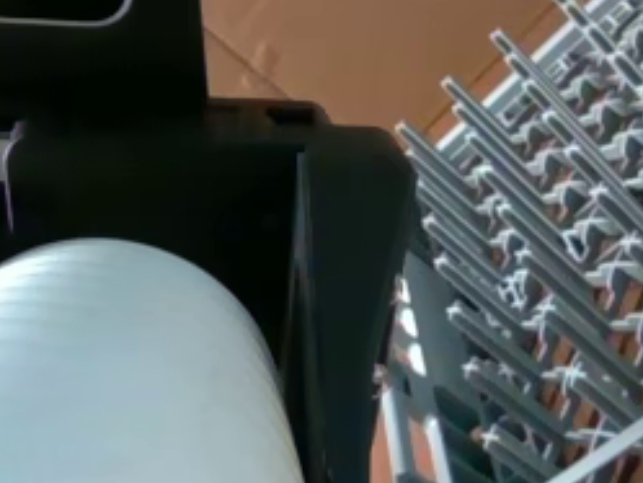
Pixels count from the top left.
* **the cup seen at <16, 435> z-depth:** 2.9 in
* **spatial distance the spot at pixel <352, 200> to the cup seen at <16, 435>:** 3.1 in
* **depth to the spot at pixel <55, 37>:** 5.7 in
* **the spot at pixel <352, 200> depth:** 5.5 in
* **viewer distance to the spot at pixel <437, 318>:** 22.5 in
* **the spot at pixel <306, 450> or the spot at pixel <577, 148> in front:** The spot at pixel <306, 450>
